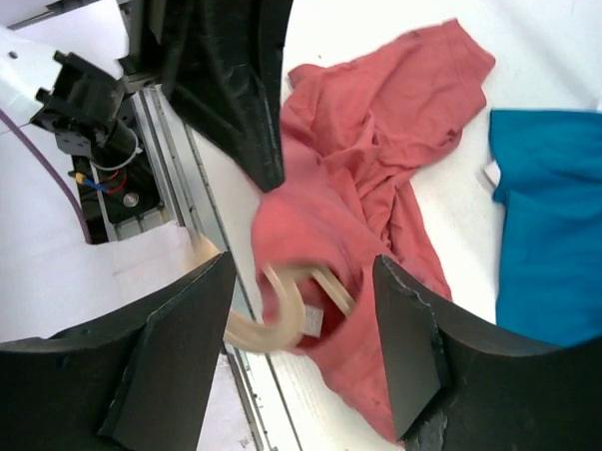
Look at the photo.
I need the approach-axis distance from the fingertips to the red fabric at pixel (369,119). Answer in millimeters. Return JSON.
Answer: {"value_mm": 316}
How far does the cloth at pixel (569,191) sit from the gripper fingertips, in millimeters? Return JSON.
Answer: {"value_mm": 431}
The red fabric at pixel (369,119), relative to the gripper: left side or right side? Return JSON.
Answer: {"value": "right"}
